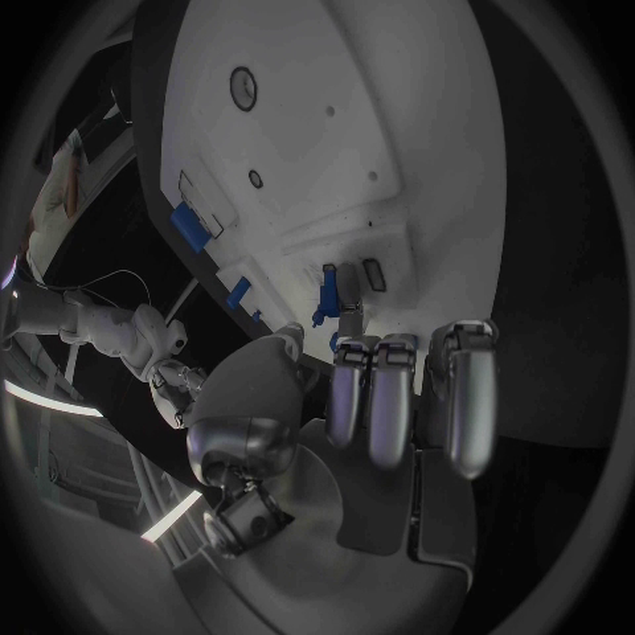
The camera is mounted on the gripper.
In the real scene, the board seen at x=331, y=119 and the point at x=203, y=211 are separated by 15.7 centimeters, point to point.
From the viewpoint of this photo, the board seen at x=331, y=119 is 5.9 centimeters away.
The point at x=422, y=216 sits 7.5 centimeters from the camera.
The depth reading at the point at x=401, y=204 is 7.8 centimeters.
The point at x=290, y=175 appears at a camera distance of 9.0 centimeters.
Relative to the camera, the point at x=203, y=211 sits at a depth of 15.0 centimeters.
